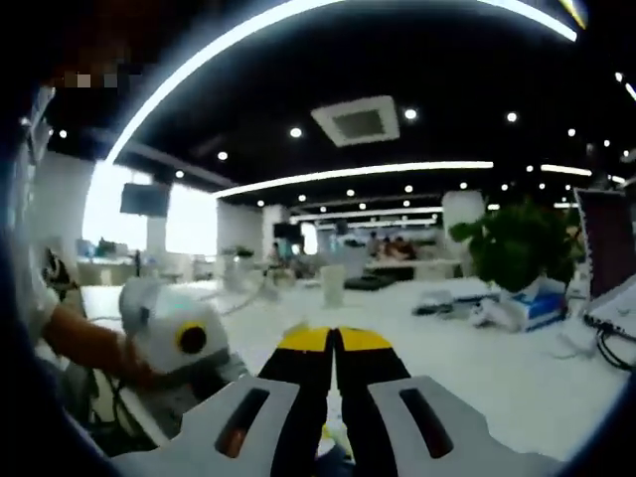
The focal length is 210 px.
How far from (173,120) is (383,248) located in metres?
4.506

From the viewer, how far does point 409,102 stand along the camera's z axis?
235.4 centimetres

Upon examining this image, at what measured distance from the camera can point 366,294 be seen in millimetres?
823

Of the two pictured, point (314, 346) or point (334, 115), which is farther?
point (334, 115)

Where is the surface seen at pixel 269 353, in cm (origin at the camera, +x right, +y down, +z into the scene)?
(-9.9, 20.3, 29.8)

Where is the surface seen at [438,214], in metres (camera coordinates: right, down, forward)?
(2.983, -0.460, 5.250)

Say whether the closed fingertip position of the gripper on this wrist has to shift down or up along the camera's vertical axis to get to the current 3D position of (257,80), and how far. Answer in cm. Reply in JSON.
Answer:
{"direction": "up", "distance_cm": 186.7}

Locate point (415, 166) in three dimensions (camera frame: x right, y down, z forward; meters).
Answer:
(1.811, -1.357, 4.053)

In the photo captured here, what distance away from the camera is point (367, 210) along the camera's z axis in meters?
5.700

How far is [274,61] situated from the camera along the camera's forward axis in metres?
1.695

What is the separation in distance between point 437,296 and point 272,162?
4.371 m

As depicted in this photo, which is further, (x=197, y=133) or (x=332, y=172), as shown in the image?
(x=332, y=172)

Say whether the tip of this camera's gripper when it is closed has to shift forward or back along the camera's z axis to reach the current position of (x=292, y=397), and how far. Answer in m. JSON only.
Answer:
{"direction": "back", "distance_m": 0.079}

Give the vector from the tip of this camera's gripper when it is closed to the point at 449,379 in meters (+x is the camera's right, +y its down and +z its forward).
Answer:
(0.141, 0.133, 0.059)

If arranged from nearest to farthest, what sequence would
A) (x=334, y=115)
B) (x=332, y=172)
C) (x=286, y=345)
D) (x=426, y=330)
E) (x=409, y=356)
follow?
1. (x=286, y=345)
2. (x=409, y=356)
3. (x=426, y=330)
4. (x=334, y=115)
5. (x=332, y=172)

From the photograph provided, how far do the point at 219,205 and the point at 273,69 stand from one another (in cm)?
427.3

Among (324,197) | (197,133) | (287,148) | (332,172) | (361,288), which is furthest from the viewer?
(324,197)

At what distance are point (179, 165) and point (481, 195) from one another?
755.0 cm

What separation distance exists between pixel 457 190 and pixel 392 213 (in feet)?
6.840

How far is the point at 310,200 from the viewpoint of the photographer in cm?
626.7

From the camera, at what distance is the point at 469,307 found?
44.6cm

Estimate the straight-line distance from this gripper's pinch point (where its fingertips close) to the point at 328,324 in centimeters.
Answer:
37.1

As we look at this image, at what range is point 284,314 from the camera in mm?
540

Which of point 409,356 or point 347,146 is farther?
point 347,146

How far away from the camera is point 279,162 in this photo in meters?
4.267

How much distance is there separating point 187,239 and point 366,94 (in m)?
4.585

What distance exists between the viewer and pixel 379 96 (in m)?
2.026
